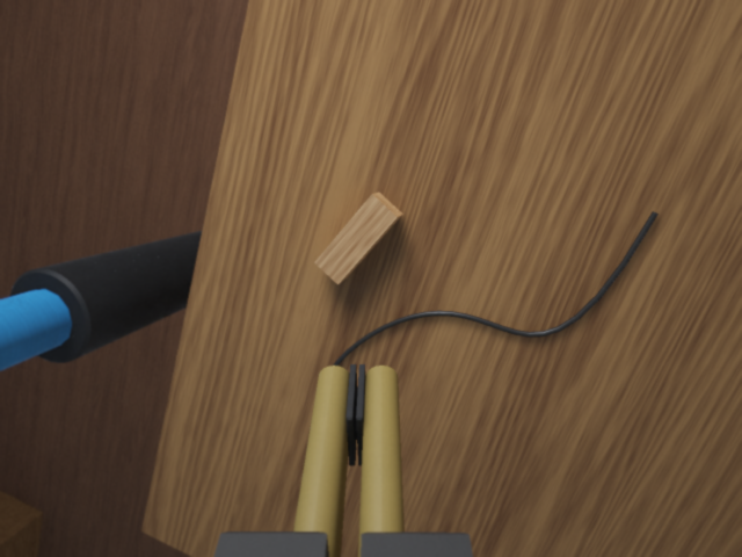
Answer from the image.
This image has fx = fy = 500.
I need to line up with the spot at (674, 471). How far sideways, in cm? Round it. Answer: 22 cm right.
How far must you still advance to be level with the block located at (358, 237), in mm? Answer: Approximately 221 mm.
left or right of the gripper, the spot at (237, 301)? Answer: Left.
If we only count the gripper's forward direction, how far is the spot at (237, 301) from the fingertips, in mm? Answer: Approximately 248 mm.
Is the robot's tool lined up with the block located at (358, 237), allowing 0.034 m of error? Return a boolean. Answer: False
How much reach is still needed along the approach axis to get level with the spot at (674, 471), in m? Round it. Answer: Approximately 0.14 m.
